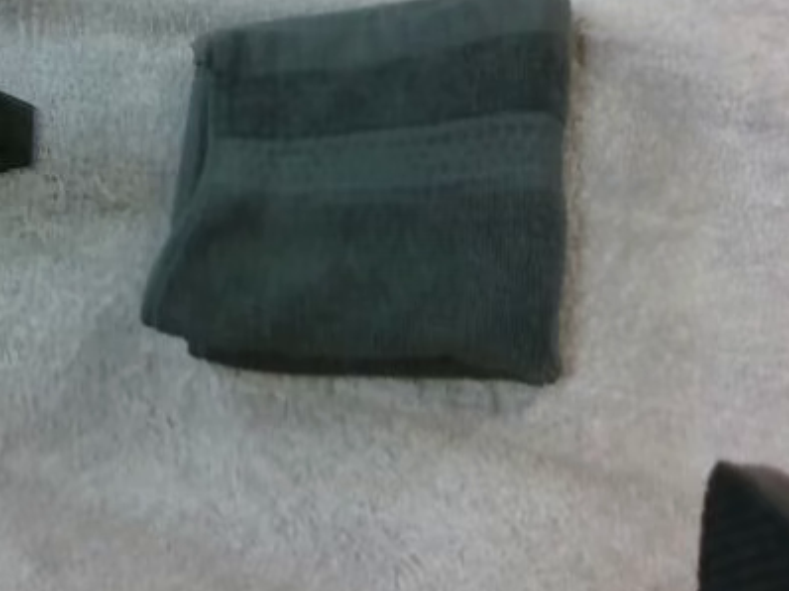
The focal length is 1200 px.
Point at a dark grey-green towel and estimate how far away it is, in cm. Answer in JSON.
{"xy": [371, 221], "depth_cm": 45.9}
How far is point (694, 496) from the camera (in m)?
0.399
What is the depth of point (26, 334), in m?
0.493
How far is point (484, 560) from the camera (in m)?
0.412
